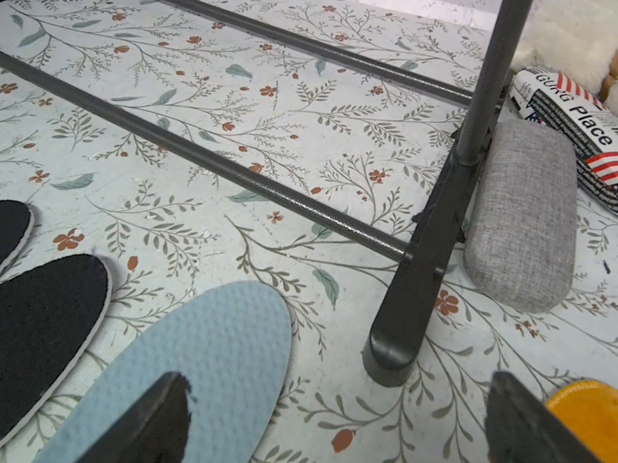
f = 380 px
Judging by the image, how wide do you think the grey case is?
(a) 13 centimeters
(b) 6 centimeters
(c) 28 centimeters
(d) 3 centimeters
(b)
